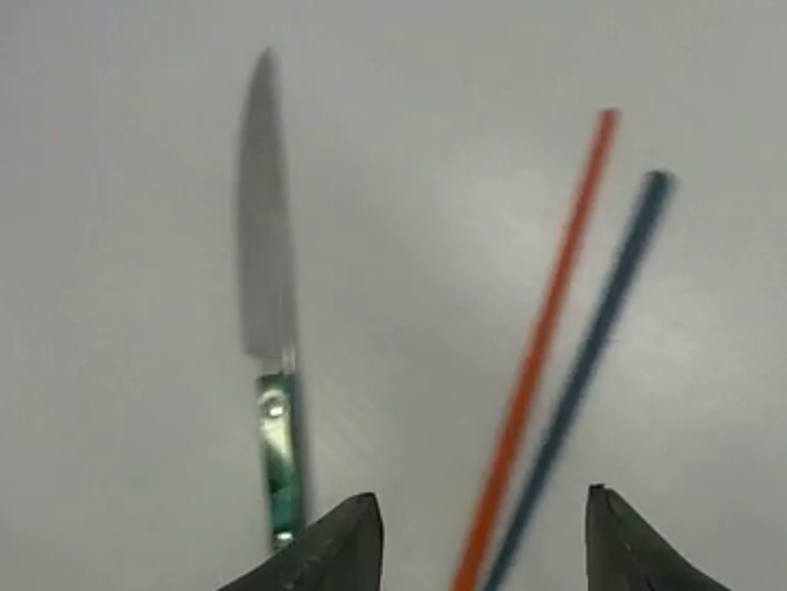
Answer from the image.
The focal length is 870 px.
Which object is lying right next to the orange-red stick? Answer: The dark blue stick
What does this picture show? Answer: A knife and two thin sticks lie on a plain pale surface, with two dark gripper fingers at the bottom edge.
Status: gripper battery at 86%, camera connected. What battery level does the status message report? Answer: 86%
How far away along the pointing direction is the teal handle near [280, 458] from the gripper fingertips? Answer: 9.6 cm
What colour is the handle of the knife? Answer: The knife's handle is green.
